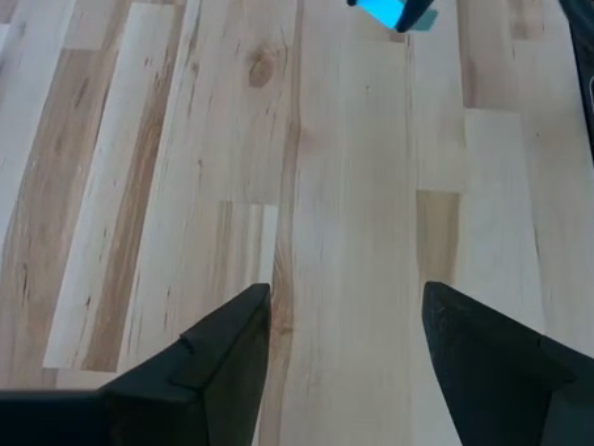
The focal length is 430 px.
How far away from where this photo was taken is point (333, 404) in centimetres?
25.1

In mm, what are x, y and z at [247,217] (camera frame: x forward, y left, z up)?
(290, 33, 4)

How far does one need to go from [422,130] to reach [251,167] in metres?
0.129

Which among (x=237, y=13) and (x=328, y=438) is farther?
(x=237, y=13)

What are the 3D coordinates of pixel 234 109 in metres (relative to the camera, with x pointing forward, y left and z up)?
(0.317, 0.046, 0.084)

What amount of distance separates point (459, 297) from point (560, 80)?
0.319 m

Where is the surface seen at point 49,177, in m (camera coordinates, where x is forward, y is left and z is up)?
(0.299, 0.171, 0.031)

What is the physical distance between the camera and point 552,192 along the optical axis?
29.6 centimetres

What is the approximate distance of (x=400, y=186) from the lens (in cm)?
29.7

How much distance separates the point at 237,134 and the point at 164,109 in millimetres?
58

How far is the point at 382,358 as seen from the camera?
259mm

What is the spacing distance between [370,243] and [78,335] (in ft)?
0.634

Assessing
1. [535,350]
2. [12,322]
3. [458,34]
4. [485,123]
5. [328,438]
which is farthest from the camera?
[458,34]

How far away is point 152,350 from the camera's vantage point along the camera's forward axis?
0.261 metres

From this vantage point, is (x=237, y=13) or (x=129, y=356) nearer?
(x=129, y=356)

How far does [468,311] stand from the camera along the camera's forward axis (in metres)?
0.085

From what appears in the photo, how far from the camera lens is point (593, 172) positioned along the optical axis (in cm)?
30.2

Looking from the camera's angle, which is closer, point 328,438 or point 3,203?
point 328,438

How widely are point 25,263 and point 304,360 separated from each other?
19.0 centimetres

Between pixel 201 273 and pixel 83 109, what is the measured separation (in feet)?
0.507

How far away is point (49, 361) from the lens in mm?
259

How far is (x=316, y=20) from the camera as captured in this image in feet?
1.134

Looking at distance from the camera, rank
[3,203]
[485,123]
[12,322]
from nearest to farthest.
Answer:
[12,322], [3,203], [485,123]
